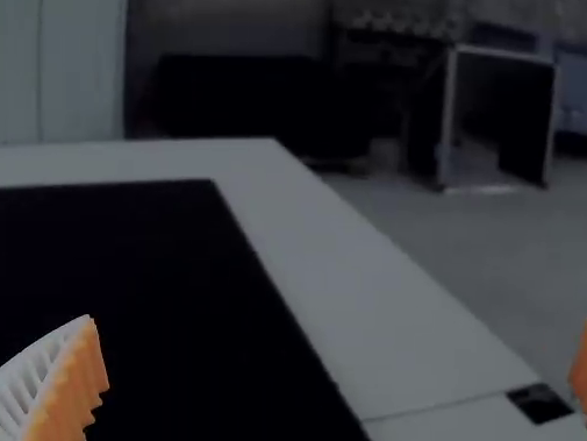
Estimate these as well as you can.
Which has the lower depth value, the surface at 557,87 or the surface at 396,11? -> the surface at 557,87
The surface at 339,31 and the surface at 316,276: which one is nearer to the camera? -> the surface at 316,276
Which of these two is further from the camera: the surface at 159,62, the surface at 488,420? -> the surface at 159,62
